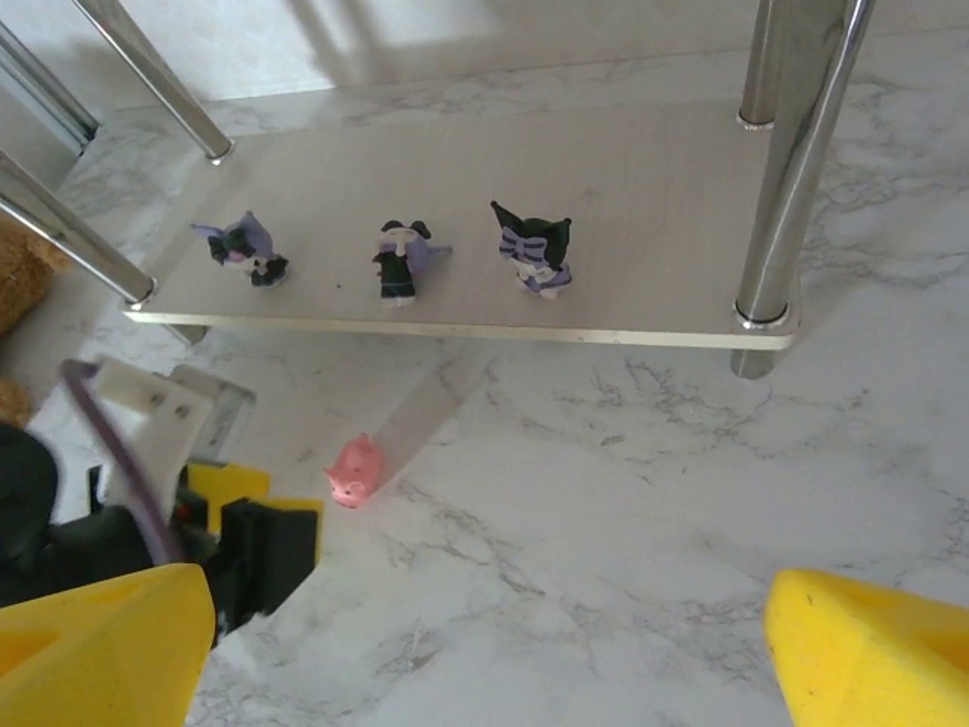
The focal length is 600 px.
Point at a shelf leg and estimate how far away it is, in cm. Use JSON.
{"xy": [822, 31], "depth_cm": 19.2}
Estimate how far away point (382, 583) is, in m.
0.384
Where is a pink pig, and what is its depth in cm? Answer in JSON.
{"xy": [355, 476], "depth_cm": 39.9}
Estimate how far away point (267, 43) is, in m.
0.634
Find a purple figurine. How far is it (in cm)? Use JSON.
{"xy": [239, 246], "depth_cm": 40.0}
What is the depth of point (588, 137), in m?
0.438
